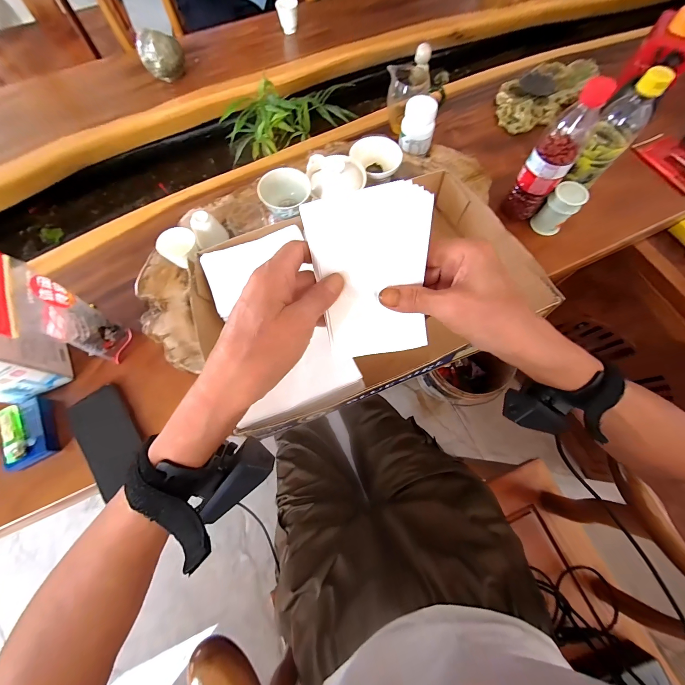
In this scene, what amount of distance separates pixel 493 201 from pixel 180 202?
0.64 metres

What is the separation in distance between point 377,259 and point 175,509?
230 mm

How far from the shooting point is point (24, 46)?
1.30 m

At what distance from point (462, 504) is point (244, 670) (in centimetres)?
36.4

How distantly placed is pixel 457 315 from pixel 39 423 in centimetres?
59.2

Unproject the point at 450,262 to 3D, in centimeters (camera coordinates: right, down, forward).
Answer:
(9.1, -6.7, 24.3)

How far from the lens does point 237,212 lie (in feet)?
1.64

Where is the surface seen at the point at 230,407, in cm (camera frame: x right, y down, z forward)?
(-7.3, 4.2, 18.7)

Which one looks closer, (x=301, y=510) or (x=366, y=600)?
(x=366, y=600)

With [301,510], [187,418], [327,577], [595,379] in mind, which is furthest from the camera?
[301,510]

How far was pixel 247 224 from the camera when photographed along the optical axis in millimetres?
497

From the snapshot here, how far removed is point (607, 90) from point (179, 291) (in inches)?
25.72

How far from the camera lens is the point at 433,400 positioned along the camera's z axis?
1.15 m

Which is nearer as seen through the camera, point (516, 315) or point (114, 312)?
point (516, 315)

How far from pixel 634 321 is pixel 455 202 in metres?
0.56

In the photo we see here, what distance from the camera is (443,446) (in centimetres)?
107.7

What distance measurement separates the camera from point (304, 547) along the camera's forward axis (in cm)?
50.0

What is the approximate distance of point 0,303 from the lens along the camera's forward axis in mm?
322

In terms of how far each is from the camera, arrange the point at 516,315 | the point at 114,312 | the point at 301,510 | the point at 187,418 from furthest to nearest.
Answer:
the point at 301,510
the point at 114,312
the point at 516,315
the point at 187,418

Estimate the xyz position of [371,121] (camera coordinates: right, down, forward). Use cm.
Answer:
(6.2, -48.0, 62.9)

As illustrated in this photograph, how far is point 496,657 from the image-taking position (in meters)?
0.29

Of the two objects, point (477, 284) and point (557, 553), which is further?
point (557, 553)

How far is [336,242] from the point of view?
0.781ft
